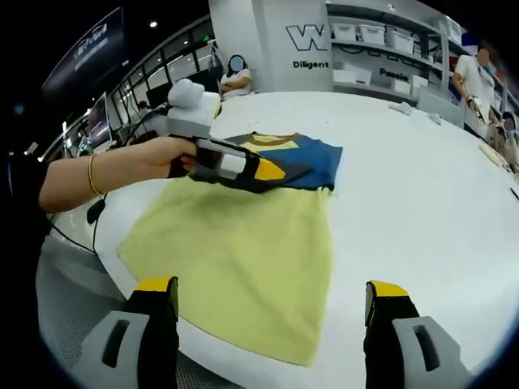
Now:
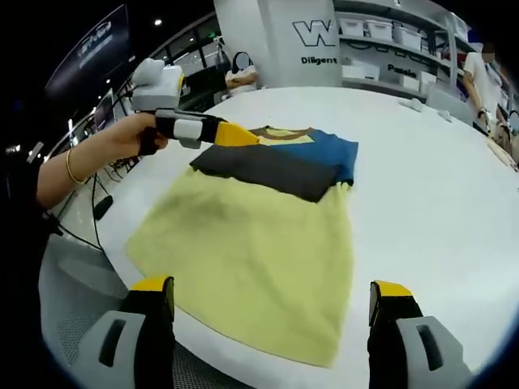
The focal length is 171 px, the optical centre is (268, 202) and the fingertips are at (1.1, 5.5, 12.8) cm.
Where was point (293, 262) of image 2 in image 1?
[273, 264]
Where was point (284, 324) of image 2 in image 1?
[264, 323]
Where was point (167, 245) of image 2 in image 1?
[157, 247]
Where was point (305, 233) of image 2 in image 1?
[284, 237]
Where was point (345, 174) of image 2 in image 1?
[327, 179]
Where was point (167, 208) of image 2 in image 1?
[157, 212]
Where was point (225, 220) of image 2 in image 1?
[210, 223]
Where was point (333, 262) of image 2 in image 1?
[311, 264]
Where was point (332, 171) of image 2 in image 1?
[313, 176]
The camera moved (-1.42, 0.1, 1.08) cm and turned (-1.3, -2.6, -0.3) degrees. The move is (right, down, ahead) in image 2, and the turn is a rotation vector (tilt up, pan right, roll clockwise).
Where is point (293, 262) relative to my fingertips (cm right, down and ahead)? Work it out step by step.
Match in image 1: (273, 264)
Lens distortion: too large to triangulate
Depth ≈ 18.1 cm
Right of the camera ≈ 2.9 cm
Down from the camera ≈ 6.7 cm
From the fingertips = (right, down, depth) - fingertips = (2.9, 6.7, 18.1) - (1.1, 5.5, 12.8) = (1.8, 1.2, 5.3) cm
Between the fingers? no
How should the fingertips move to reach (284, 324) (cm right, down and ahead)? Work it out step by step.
Match in image 1: (264, 323)
Lens distortion: too large to triangulate
Depth ≈ 13.6 cm
Right of the camera ≈ 1.6 cm
Down from the camera ≈ 11.9 cm
From the fingertips = (right, down, depth) - fingertips = (1.6, 11.9, 13.6) - (1.1, 5.5, 12.8) = (0.5, 6.4, 0.8) cm
Between the fingers? no
